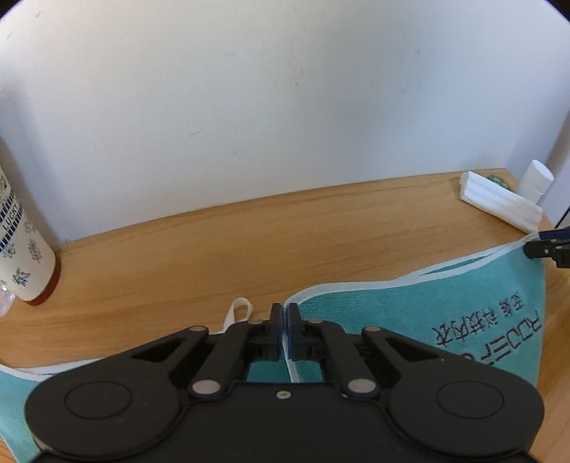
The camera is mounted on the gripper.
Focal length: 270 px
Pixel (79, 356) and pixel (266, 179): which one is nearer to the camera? Pixel (79, 356), by the look of it.
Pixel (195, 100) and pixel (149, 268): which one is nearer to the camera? Pixel (195, 100), by the look of it.
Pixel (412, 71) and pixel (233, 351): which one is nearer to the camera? Pixel (233, 351), by the look of it.
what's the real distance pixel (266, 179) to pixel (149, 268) Just about 14.4 centimetres.
